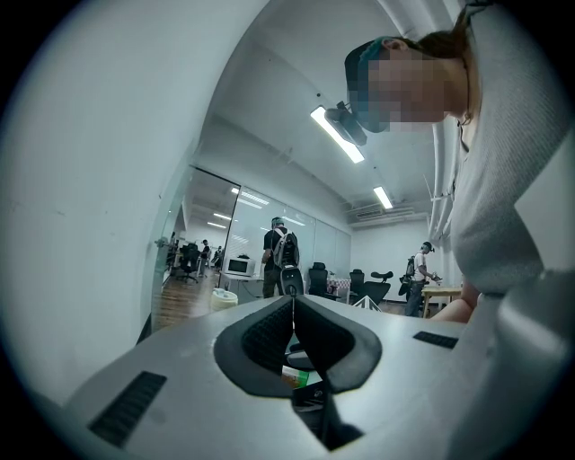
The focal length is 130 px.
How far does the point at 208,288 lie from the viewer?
10.927 ft

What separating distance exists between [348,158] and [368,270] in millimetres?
3486

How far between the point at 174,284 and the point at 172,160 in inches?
130.80

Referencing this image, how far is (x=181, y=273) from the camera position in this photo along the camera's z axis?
3589mm

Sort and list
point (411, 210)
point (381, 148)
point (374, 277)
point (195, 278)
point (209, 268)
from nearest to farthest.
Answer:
point (374, 277) → point (381, 148) → point (411, 210) → point (195, 278) → point (209, 268)

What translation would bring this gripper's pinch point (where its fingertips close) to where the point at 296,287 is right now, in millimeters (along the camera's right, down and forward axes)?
(79, 721, 1618)

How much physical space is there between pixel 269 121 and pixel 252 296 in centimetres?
298.0

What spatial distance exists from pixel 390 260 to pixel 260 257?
3.87 metres

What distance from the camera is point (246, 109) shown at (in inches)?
71.14

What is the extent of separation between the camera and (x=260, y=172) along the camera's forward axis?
2.67 metres

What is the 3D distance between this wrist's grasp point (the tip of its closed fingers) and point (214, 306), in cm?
39.6

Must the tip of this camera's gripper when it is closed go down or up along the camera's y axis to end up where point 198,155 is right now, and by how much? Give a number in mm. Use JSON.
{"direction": "up", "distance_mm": 1162}

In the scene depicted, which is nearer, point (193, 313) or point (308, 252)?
point (193, 313)

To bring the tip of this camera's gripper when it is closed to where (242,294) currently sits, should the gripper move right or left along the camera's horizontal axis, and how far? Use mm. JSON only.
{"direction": "left", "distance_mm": 705}

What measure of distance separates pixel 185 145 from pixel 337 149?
2.61 m

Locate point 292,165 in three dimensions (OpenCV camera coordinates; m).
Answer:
(0.051, -1.605, 3.217)

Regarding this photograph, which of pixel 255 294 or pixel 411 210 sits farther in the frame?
pixel 411 210

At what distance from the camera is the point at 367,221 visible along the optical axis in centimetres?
427.0

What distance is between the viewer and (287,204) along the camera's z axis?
3.07 meters

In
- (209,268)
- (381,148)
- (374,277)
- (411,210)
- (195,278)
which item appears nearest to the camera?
(374,277)

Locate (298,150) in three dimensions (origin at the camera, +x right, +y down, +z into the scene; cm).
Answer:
(17.8, -170.8, 268.1)

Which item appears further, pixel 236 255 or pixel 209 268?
pixel 209 268

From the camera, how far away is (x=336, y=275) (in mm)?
4006

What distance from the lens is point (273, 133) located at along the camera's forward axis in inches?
90.78

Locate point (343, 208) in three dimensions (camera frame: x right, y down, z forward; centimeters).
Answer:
(191.3, -75.6, 468.4)

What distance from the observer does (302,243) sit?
3.25 metres

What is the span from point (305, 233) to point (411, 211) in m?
3.32
